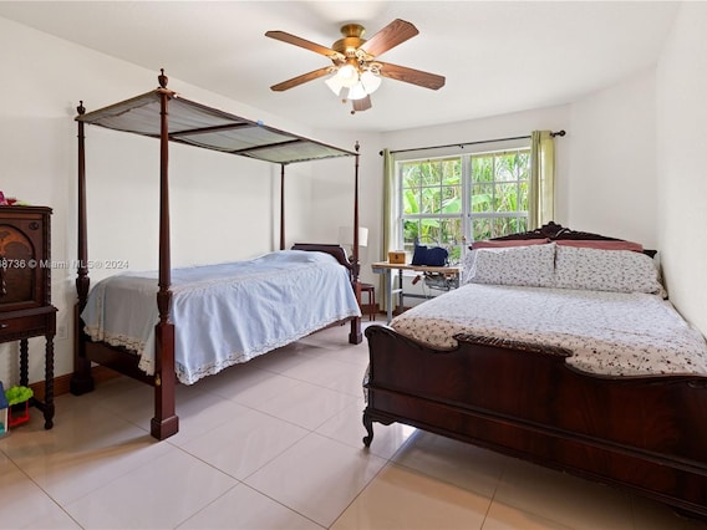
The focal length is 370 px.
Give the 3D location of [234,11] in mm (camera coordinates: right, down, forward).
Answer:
(-713, -1526, 2273)

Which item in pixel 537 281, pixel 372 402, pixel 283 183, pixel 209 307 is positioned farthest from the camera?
pixel 283 183

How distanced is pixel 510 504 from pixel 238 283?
2.06m

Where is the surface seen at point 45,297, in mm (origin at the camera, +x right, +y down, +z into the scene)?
(-1793, 192, 2244)

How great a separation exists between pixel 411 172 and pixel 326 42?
2577 mm

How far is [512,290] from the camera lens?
2.73 metres

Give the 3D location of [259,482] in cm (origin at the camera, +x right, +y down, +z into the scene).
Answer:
(-43, 100, 174)

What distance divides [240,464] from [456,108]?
12.5 feet

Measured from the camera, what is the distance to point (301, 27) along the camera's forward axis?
95.8 inches

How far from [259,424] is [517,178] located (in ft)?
12.2

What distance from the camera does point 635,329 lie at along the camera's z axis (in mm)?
1624

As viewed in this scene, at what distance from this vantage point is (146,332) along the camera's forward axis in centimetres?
229

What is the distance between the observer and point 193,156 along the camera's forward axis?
358cm

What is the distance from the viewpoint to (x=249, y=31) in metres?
2.49

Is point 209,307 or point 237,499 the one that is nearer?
point 237,499

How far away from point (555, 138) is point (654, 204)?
120 centimetres

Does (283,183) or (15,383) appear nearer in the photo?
(15,383)

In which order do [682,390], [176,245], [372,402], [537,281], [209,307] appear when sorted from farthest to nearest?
1. [176,245]
2. [537,281]
3. [209,307]
4. [372,402]
5. [682,390]

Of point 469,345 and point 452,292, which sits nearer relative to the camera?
point 469,345

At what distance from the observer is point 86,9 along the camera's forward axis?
2296 mm

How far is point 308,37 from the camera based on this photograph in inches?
101

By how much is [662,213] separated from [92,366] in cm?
452

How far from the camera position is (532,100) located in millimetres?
3699
